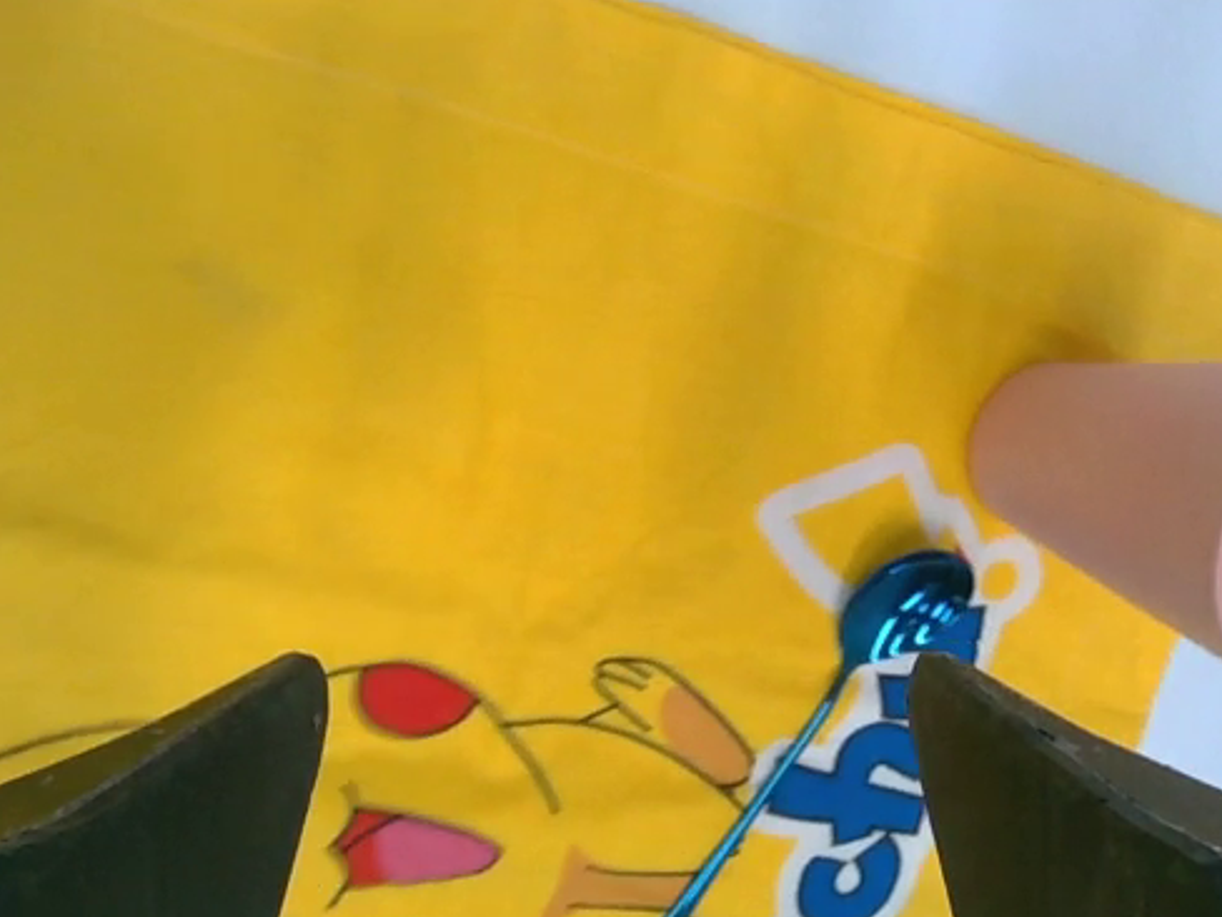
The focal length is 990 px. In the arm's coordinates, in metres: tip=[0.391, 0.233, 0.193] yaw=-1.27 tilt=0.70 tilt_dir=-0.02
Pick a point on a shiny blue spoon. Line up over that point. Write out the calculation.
Shiny blue spoon: pixel (915, 597)
Going straight down, the gripper lands at: (484, 484)
Error right in the image: about 0.149 m
Error up in the image: about -0.045 m
Image right, in the arm's axes = (cos(yaw), sin(yaw)) = (cos(-1.27), sin(-1.27)) = (0.296, -0.955)
Image up, in the arm's axes = (-sin(yaw), cos(yaw)) = (0.955, 0.296)
Move = error right * image right + error up * image up = 0.149 * (0.296, -0.955) + (-0.045) * (0.955, 0.296) = (0.001, -0.156) m
New position = tip + move = (0.391, 0.233) + (0.001, -0.156) = (0.392, 0.077) m
Length of the move = sqrt(0.001^2 + (-0.156)^2) = 0.156 m
Lined up before moving (within 0.02 m)? 0.156 >= 0.02, so no
